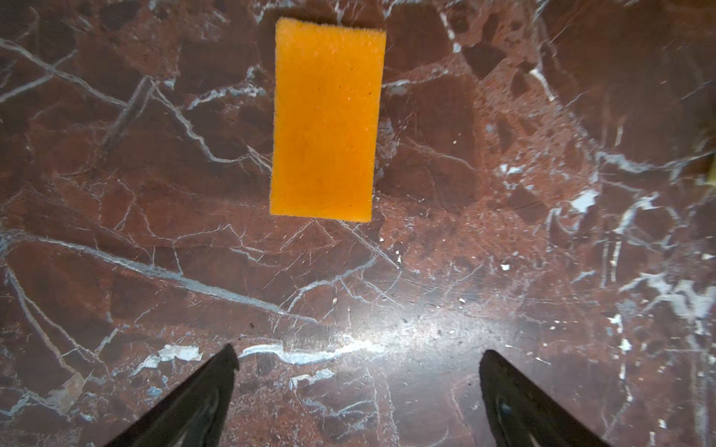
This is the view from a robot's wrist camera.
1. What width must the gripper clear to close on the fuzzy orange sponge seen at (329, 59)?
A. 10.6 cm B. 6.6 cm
B.
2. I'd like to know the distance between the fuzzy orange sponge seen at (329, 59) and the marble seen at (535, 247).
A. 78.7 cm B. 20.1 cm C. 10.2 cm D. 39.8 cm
B.
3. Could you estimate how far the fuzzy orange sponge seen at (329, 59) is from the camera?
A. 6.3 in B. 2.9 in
A.
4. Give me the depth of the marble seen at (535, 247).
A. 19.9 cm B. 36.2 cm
A.
